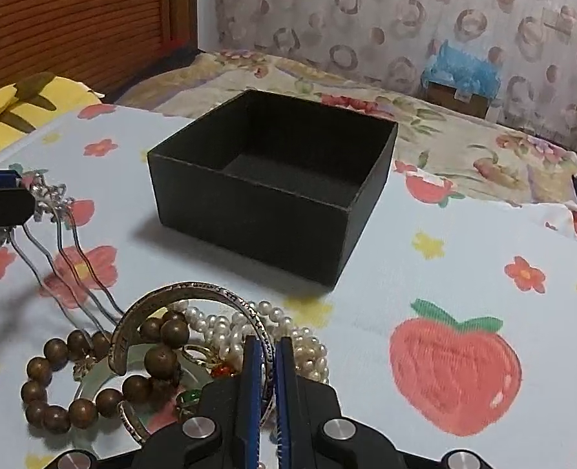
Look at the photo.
<question>Checking: how far is the spot at pixel <501, 51> from the spot at pixel <569, 318>? Answer in centimetres. Digits only.</question>
<answer>191.8</answer>
<question>Which is farther from the spot the photo was taken from, the spot at pixel <501, 51> or the spot at pixel <443, 466>?</question>
<answer>spot at pixel <501, 51></answer>
<question>which is deeper the spot at pixel <366, 310> or the spot at pixel <389, 99></question>
<answer>spot at pixel <389, 99></answer>
